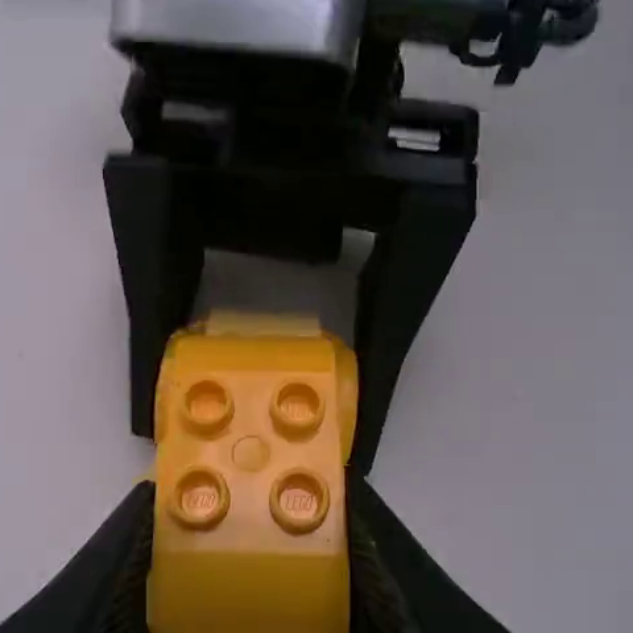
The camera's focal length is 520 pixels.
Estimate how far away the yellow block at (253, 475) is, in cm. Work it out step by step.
Real size ≈ 3.2 cm
Edges: (156, 472), (343, 479)
Apparent size = sqrt((343 - 156)^2 + (479 - 472)^2) = 187 px
Depth = focal length * real size / apparent size = 520 * 3.2 / 187 = 8.9 cm
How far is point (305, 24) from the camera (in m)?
0.085
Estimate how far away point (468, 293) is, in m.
0.208
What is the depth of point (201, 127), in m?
0.150
